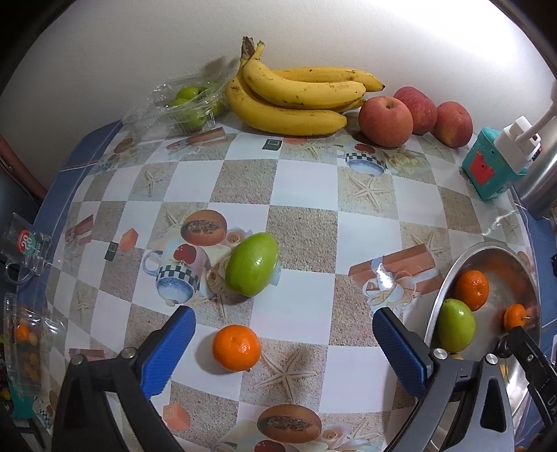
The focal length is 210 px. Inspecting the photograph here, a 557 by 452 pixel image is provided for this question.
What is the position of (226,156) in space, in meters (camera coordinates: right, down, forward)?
(-0.069, -0.109, 0.242)

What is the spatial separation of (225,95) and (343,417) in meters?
0.399

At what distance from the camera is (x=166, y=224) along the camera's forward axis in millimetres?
214

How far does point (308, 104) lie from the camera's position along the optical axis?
0.216 m

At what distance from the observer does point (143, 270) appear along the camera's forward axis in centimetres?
19.4

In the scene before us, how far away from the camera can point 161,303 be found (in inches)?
7.09

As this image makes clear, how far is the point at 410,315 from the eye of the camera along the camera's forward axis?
16.1 cm

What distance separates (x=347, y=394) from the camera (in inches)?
5.52

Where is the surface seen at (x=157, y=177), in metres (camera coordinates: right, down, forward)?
(-0.166, -0.091, 0.241)

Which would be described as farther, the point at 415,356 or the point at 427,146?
the point at 427,146

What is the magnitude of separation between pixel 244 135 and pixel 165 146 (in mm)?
130

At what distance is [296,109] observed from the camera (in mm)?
229

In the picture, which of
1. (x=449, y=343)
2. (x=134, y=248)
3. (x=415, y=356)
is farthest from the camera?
(x=134, y=248)

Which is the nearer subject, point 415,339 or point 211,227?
point 415,339

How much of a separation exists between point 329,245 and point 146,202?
0.734ft

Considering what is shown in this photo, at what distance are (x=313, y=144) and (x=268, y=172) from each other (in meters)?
0.074

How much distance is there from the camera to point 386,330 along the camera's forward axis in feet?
0.299
